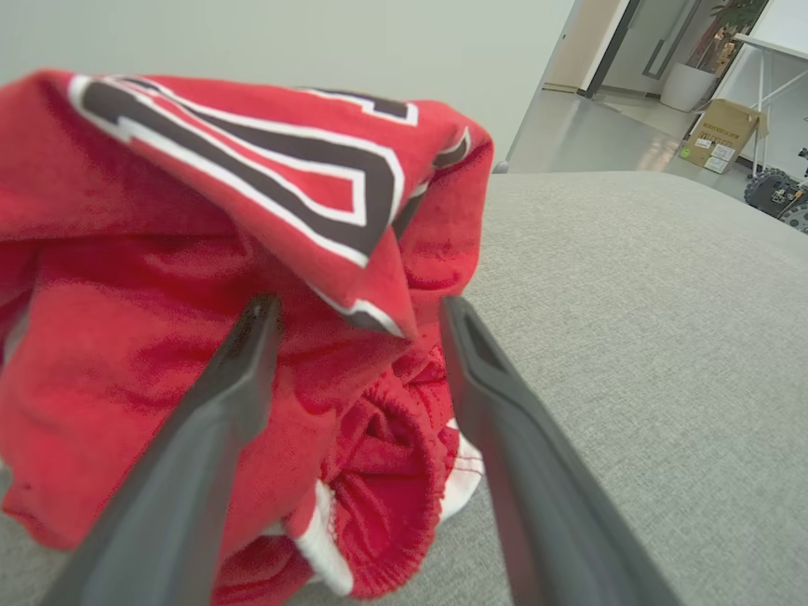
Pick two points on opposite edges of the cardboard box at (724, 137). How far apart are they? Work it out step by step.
Real size: about 27.4 cm
Endpoints: (697, 121), (743, 149)
Size in the image = sqrt((743 - 697)^2 + (149 - 121)^2) = 54 px
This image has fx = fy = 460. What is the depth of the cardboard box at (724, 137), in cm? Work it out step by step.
Depth = focal length * real size / size in the image = 460 * 27.4 / 54 = 233.4 cm
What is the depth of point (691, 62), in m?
3.84
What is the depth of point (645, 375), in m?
0.27
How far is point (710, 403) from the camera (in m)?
0.26
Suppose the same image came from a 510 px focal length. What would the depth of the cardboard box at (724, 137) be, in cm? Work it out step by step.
Depth = focal length * real size / size in the image = 510 * 27.4 / 54 = 258.8 cm
